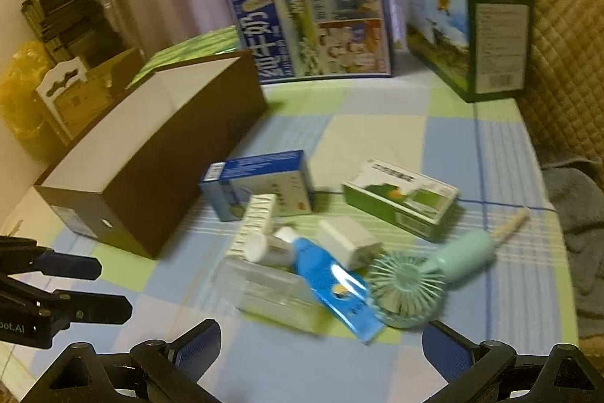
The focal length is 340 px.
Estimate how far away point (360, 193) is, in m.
0.358
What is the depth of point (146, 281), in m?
0.373
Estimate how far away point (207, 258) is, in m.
0.379
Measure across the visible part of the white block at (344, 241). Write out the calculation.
Actual size ≈ 4.2 cm
Opposite edges: (332, 255), (361, 224)
Size in pixels = √((361 - 332)² + (255 - 224)²) = 42 px
